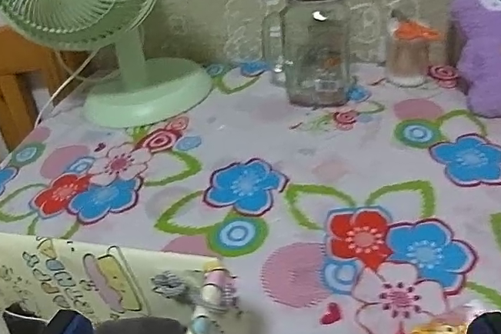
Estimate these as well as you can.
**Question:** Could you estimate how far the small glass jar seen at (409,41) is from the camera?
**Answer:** 20.7 in

